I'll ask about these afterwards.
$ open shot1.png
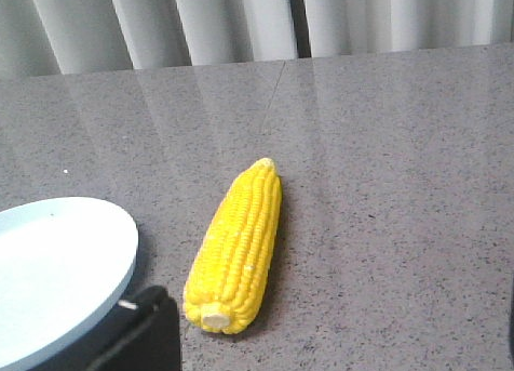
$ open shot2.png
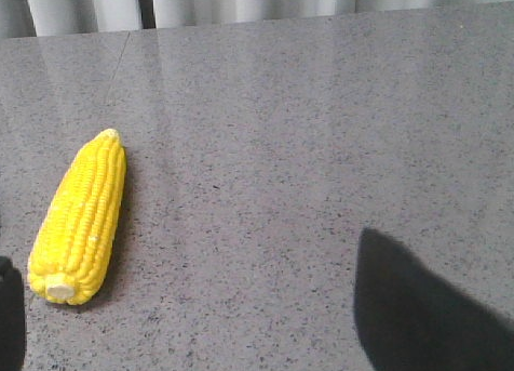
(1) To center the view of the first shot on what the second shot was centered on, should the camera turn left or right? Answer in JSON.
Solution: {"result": "right"}
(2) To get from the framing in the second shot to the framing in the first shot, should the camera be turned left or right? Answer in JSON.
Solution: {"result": "left"}
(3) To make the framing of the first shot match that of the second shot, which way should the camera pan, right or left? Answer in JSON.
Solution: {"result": "right"}
